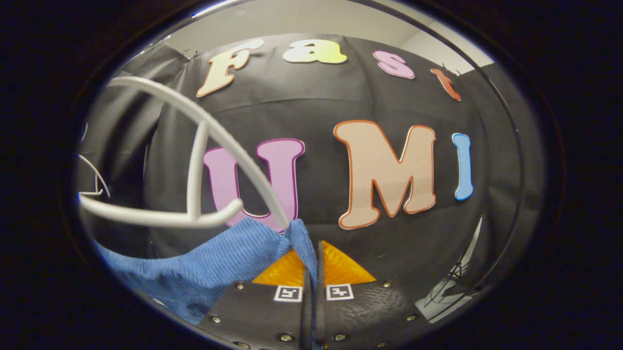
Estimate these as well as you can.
Query: What distance separates point (408, 161) from the camera in mm? Format: JSON
Result: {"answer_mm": 374}
Query: distance camera point (270, 225)
(Unit: mm) Format: JSON
Result: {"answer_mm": 358}
Query: Need depth of point (390, 195) from the camera. (Unit: mm) Format: JSON
Result: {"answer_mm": 371}
Query: How much distance separates the camera from point (275, 225) in mm? Format: JSON
Result: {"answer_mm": 359}
Query: Point (265, 168) is how far from the camera in mm? Format: JSON
Result: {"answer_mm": 363}
Query: Depth reading at point (310, 178) in mm? Format: JSON
Result: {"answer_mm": 362}
